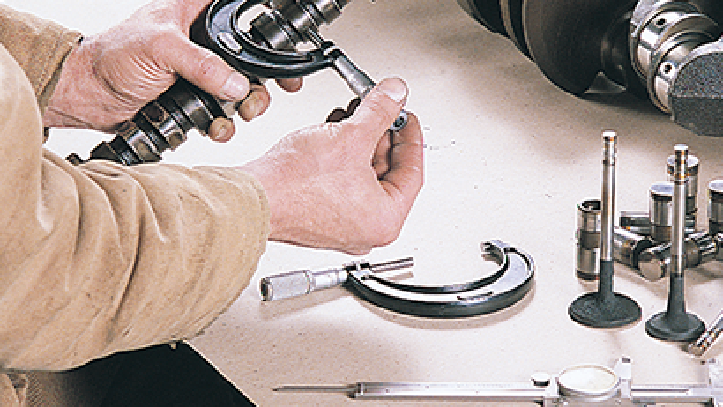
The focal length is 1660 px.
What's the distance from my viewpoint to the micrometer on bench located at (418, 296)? 112.5 centimeters or so.
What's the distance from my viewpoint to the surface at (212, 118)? 115.7 centimeters or so.
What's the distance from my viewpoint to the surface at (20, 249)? 90.5 centimeters or so.
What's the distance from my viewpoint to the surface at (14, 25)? 117.9 centimeters or so.
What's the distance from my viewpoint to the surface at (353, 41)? 159.9 centimeters or so.
